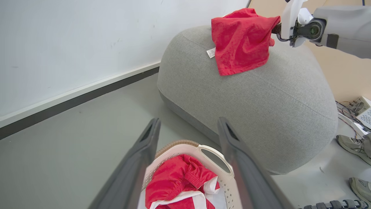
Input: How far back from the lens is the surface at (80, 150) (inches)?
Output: Depth: 16.4 in.
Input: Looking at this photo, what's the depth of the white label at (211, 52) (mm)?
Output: It's 399 mm away.
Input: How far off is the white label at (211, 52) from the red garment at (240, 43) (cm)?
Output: Looks like 8.3 cm.
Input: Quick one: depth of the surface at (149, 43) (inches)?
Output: Depth: 25.7 in.
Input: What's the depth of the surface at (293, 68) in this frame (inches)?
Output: 15.6 in from the camera.
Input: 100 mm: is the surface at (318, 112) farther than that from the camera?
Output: yes
